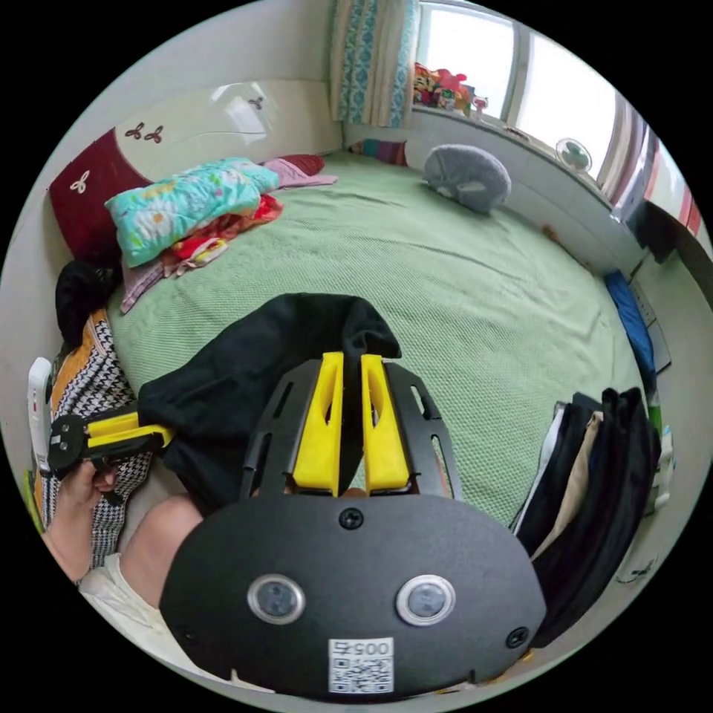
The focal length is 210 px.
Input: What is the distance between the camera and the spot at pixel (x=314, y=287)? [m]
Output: about 0.376 metres
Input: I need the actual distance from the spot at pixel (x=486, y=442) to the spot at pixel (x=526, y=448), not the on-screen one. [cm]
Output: about 8.3 centimetres
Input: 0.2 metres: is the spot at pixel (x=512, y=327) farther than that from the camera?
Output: yes
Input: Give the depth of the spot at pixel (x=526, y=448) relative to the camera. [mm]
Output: about 251 millimetres
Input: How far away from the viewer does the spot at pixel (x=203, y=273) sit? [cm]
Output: about 40.1 centimetres
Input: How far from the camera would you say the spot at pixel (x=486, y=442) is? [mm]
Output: about 262 millimetres
